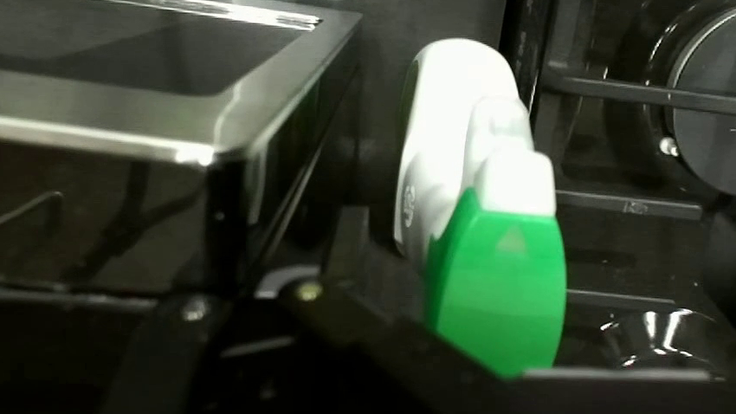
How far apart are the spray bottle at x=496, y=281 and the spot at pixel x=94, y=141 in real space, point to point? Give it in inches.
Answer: 3.8
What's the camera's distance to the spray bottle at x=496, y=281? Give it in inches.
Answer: 6.2
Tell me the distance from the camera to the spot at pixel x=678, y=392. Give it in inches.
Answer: 3.6
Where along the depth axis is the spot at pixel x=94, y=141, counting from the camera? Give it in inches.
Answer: 4.3
